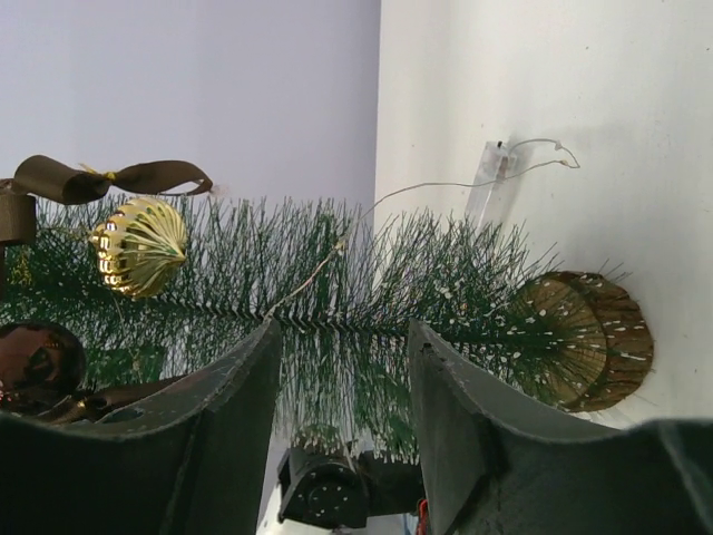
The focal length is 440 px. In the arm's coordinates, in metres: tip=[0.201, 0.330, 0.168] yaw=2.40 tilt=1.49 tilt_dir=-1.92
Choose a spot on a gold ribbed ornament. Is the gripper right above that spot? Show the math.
Gold ribbed ornament: at (139, 244)
Spot straight below the gripper: (705, 344)
Error right in the picture ≈ -0.019 m
Error up in the picture ≈ 0.031 m
Picture right, in the arm's axes = (cos(yaw), sin(yaw)) = (cos(2.40), sin(2.40)) = (-0.737, 0.675)
Picture up, in the arm's axes = (-sin(yaw), cos(yaw)) = (-0.675, -0.737)
Move = error right × picture right + error up × picture up = -0.019 × (-0.737, 0.675) + 0.031 × (-0.675, -0.737) = (-0.007, -0.036) m
Target = tip + move = (0.201, 0.330) + (-0.007, -0.036) = (0.194, 0.294) m
Distance to move = √((-0.007)² + (-0.036)²) = 0.037 m
Lined up (within 0.02 m)? 0.037 ≥ 0.02, so no
